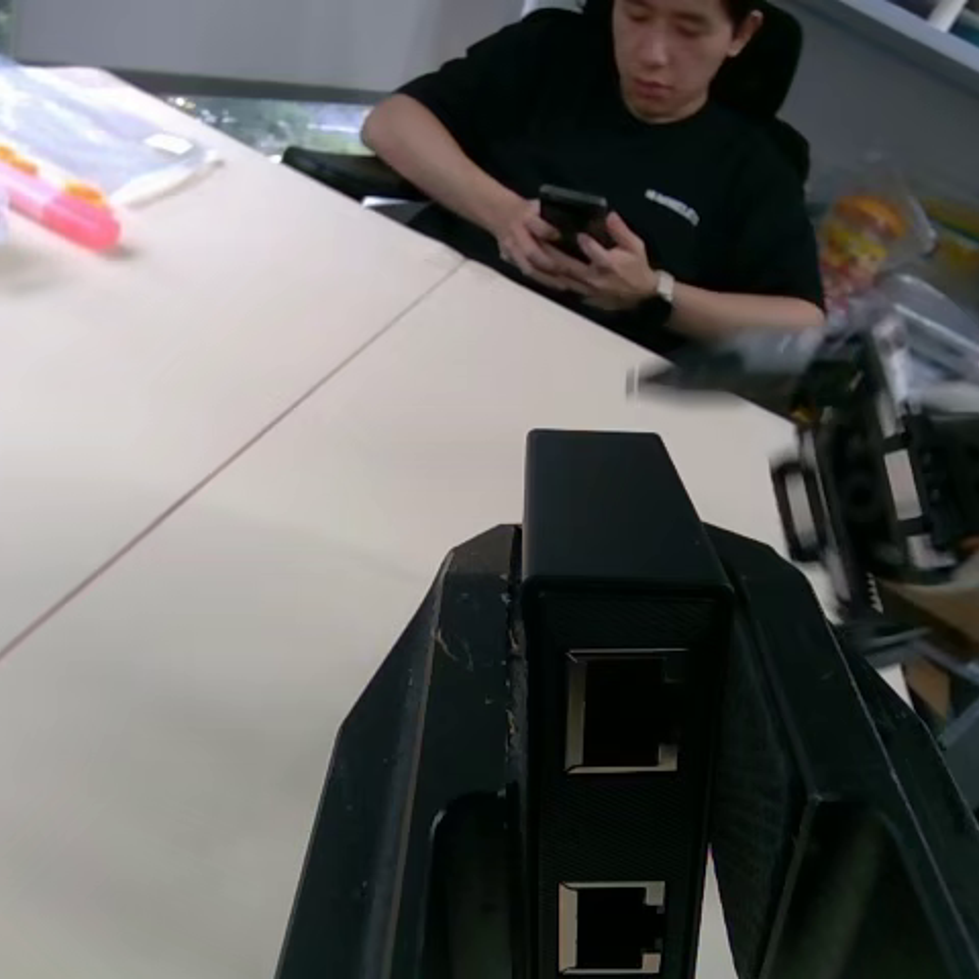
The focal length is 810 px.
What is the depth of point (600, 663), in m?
0.073
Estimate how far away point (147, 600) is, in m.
0.283
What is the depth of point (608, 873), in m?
0.079
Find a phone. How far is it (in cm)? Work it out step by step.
Pixel: (574, 213)
Endpoints: (572, 191), (580, 260)
Apparent size = √((580 − 572)² + (260 − 191)²) = 69 px
Actual size ≈ 7.1 cm
Distance from the camera = focal length × actual size ÷ apparent size = 810 × 7.1 ÷ 69 = 83.3 cm
